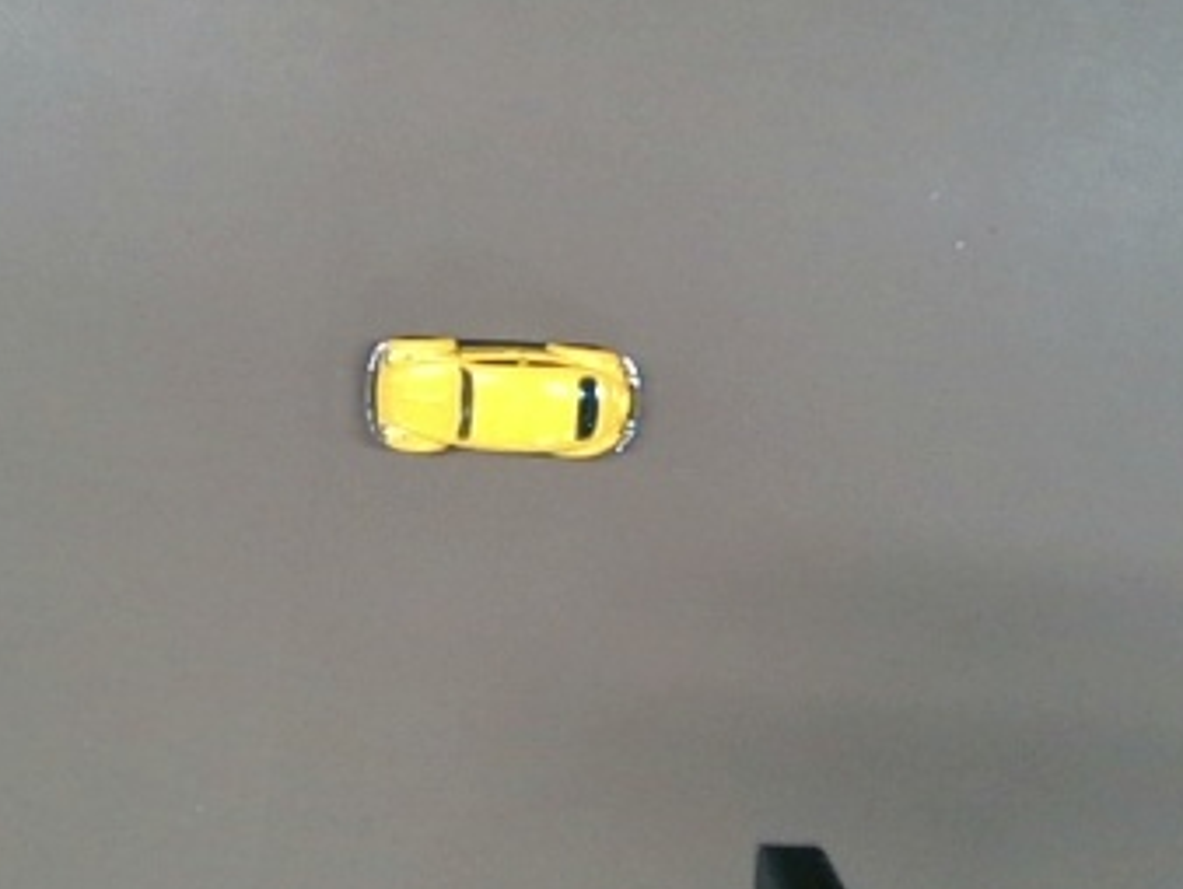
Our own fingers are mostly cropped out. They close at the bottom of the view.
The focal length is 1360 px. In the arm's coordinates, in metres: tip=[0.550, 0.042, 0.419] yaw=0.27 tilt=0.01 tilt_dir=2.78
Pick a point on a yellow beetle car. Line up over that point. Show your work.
Yellow beetle car: at (435, 393)
Where the gripper would land: (430, 422)
Offset right in the picture ≈ 0.002 m
Offset up in the picture ≈ 0.012 m
Picture right, in the arm's axes = (cos(yaw), sin(yaw)) = (cos(0.27), sin(0.27)) = (0.964, 0.267)
Picture up, in the arm's axes = (-sin(yaw), cos(yaw)) = (-0.267, 0.964)
Move = offset right * picture right + offset up * picture up = 0.002 * (0.964, 0.267) + 0.012 * (-0.267, 0.964) = (-0.001, 0.012) m
Target = tip + move = (0.550, 0.042) + (-0.001, 0.012) = (0.549, 0.054) m
Distance to move = sqrt((-0.001)^2 + 0.012^2) = 0.012 m
Lined up to begin with (within 0.02 m)? 0.012 < 0.02, so yes
